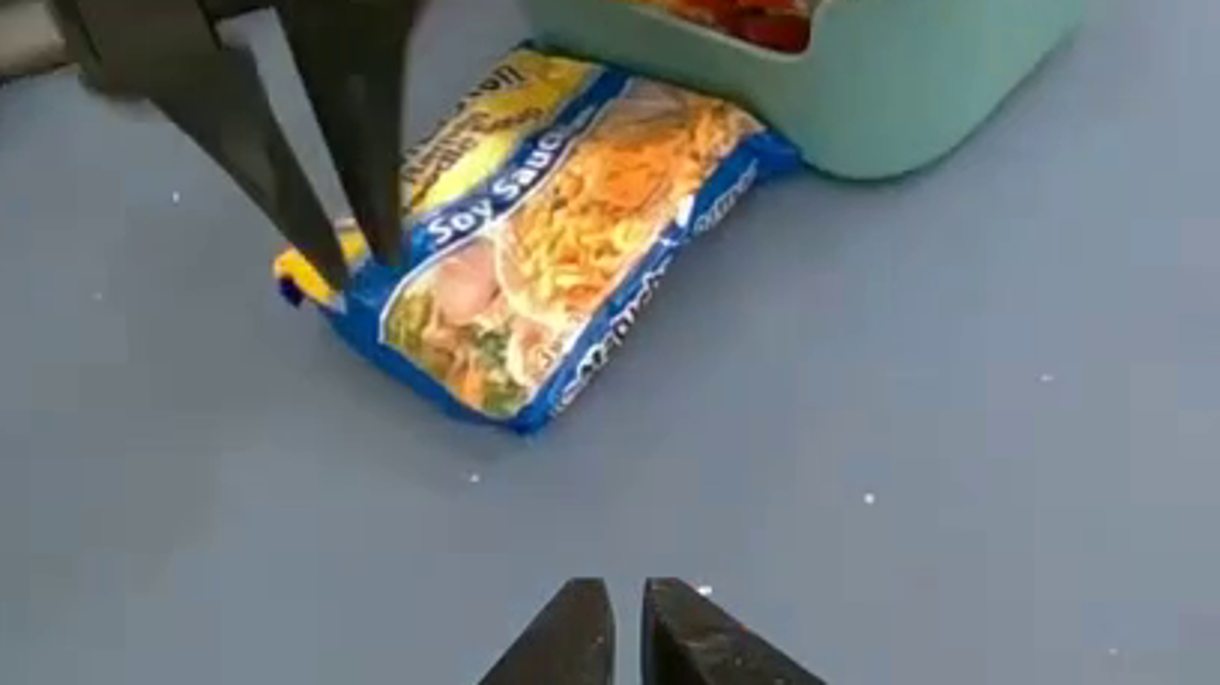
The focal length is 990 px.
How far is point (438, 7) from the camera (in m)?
0.417
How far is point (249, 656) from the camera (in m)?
0.268
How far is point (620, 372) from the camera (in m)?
0.288
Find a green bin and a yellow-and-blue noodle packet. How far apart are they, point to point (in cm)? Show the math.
Green bin: at (931, 40), depth: about 25.4 cm
Yellow-and-blue noodle packet: at (587, 166), depth: about 28.7 cm
Difference across the image: about 9.1 cm
Depth difference = 28.7 - 25.4 = 3.3 cm
Total distance = sqrt(difference across the image^2 + depth difference^2) = sqrt(9.1^2 + 3.3^2) = 9.7 cm
